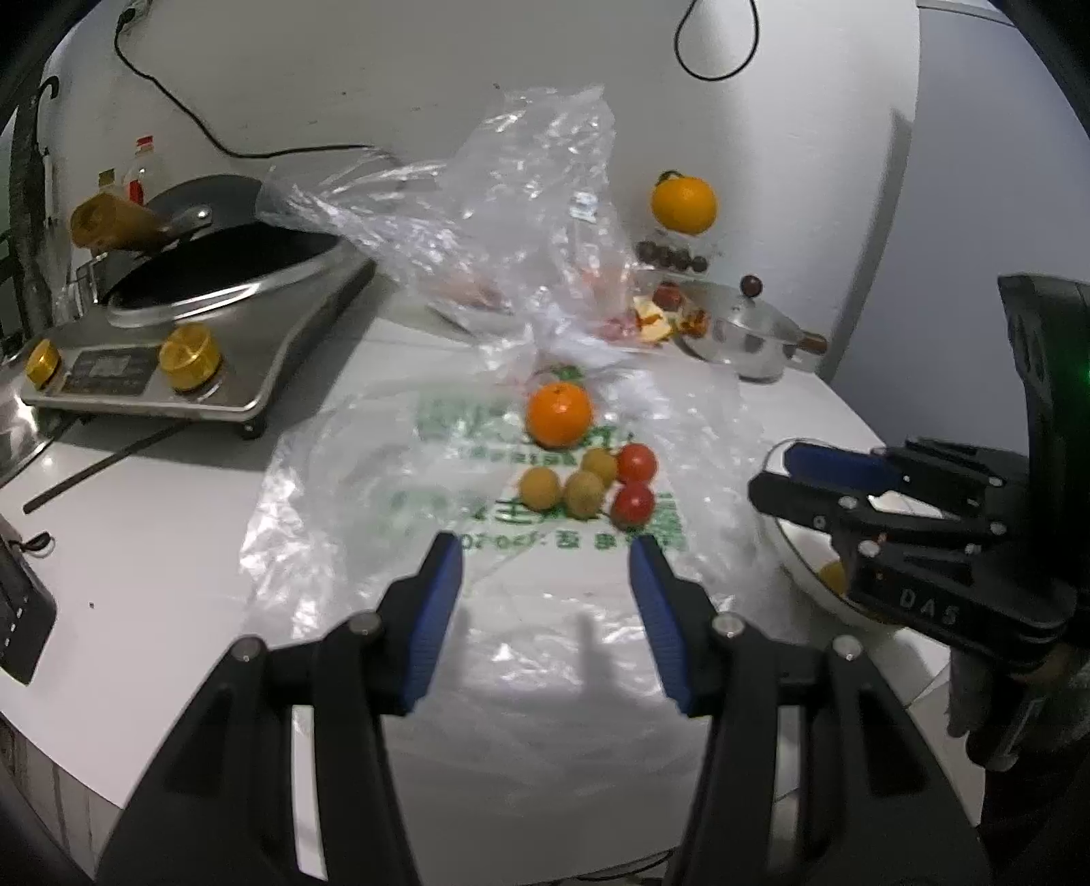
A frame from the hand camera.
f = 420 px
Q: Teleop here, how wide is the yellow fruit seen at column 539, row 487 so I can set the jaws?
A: 2.4 cm
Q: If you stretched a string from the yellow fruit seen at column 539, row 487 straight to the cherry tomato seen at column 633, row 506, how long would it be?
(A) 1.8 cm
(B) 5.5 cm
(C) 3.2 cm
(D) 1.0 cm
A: B
